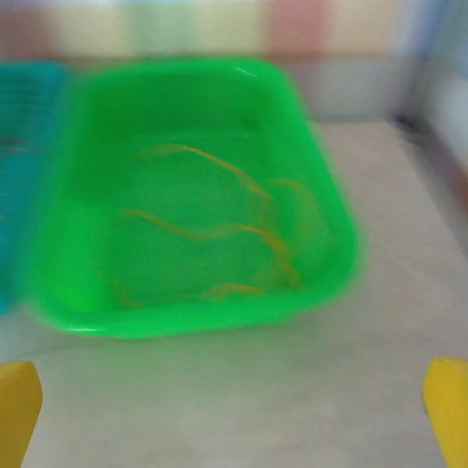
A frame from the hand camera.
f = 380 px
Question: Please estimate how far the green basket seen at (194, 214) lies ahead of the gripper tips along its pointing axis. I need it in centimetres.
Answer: 34.0 cm

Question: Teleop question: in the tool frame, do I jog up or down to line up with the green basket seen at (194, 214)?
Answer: down

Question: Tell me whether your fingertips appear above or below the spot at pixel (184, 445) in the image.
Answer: above

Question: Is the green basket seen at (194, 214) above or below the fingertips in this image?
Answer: above

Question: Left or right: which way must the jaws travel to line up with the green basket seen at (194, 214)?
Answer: left

